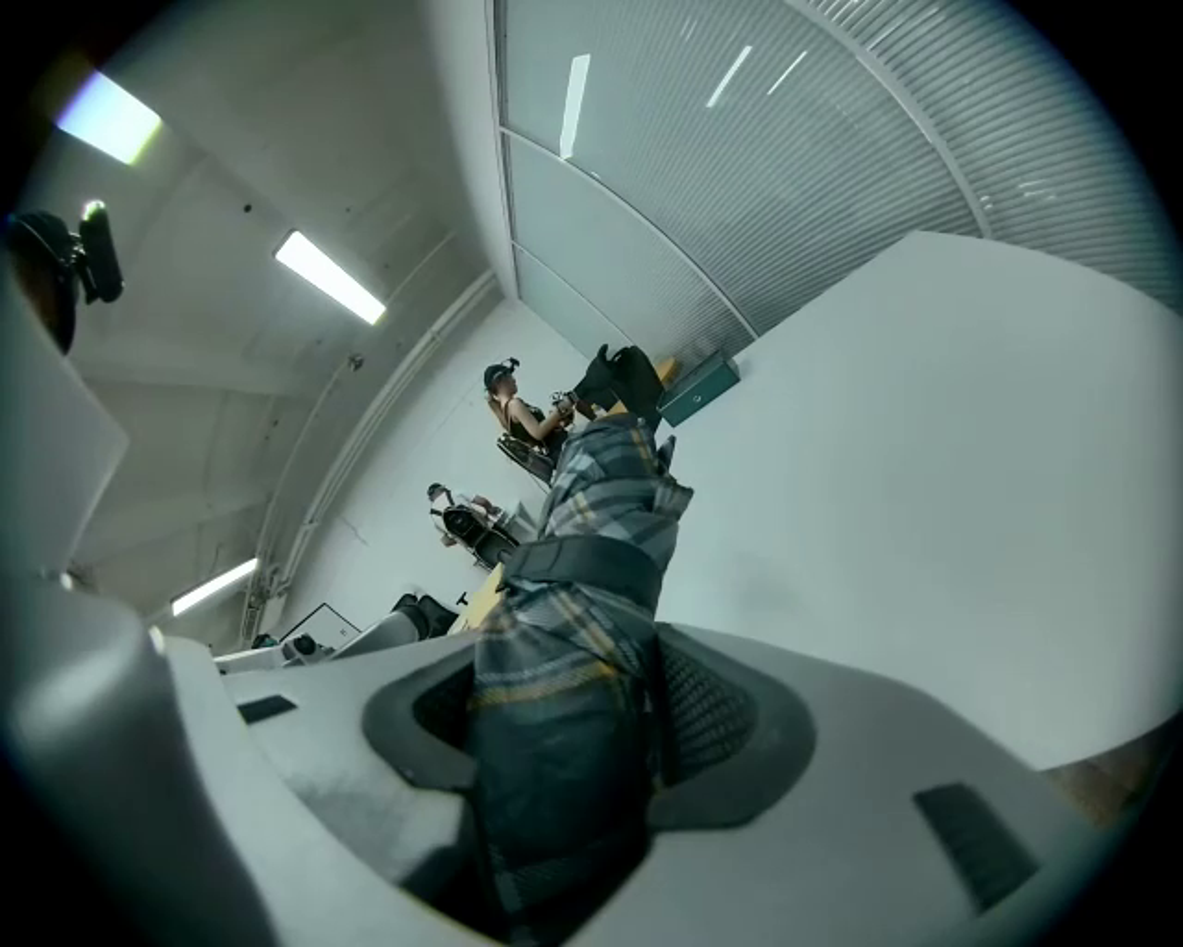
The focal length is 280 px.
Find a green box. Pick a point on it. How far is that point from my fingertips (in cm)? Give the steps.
Where the fingertips would meet: pixel (574, 609), depth ≈ 10.7 cm
Green box: pixel (695, 389), depth ≈ 70.5 cm
Ahead = object depth − fingertip depth = 70.5 − 10.7 = 59.8 cm
Right of the fingertips ≈ 28.6 cm
Down from the fingertips ≈ -29.1 cm
Distance = √(ahead² + right² + down²) = √(59.8² + 28.6² + (-29.1)²) = 72.4 cm
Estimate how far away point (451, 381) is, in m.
2.905
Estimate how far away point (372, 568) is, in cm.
299.1
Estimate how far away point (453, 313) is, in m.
2.425
